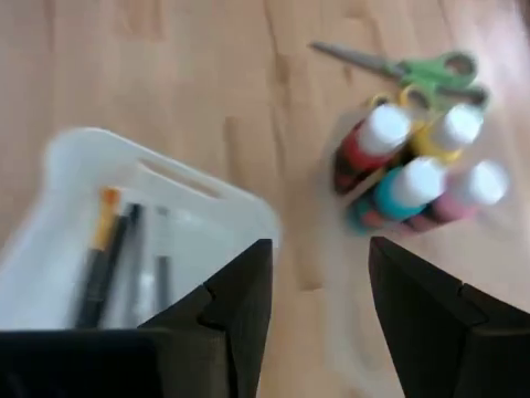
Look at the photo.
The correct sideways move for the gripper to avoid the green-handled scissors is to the left.
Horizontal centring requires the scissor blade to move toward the left.
